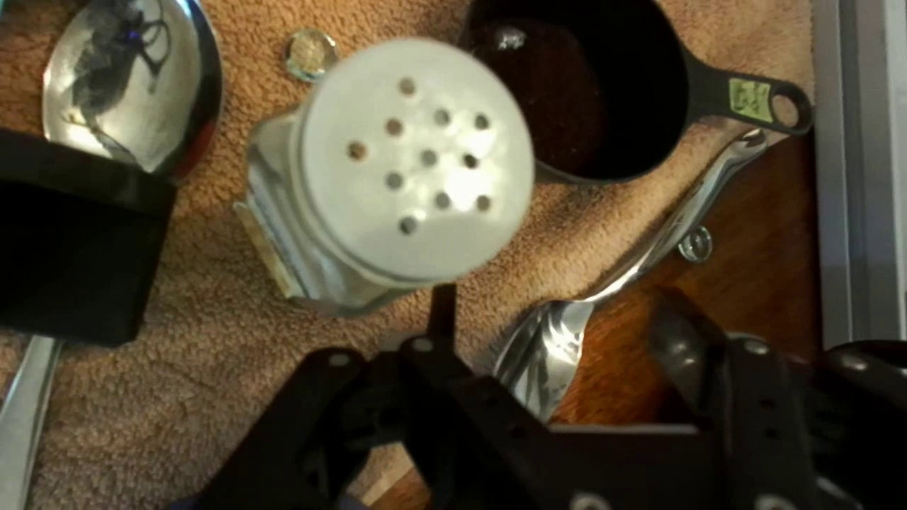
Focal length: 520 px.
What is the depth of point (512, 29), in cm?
20.4
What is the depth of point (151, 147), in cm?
14.4
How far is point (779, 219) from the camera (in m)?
0.286
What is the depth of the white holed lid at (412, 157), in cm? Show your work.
True span: about 3.9 cm
Edges: (348, 58), (481, 264)
Apparent span = sqrt((481 - 348)^2 + (264 - 58)^2) = 245 px
Depth = focal length * true span / apparent span = 520 * 3.9 / 245 = 8.3 cm
